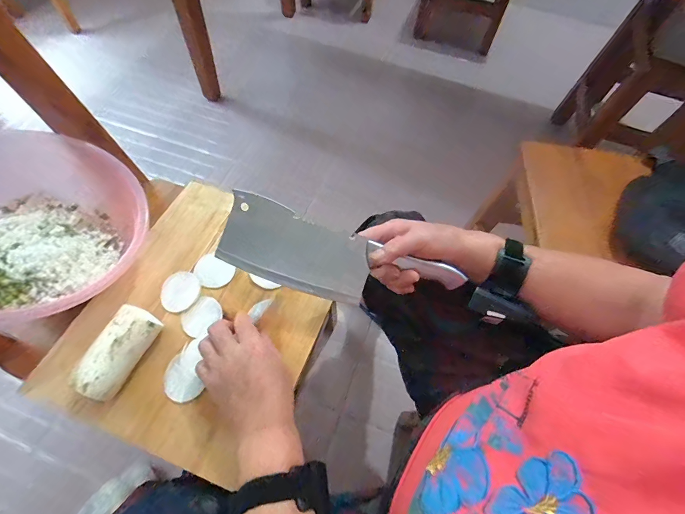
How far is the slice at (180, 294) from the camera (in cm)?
47.3
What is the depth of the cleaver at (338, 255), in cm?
42.1
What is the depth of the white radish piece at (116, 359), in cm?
40.5
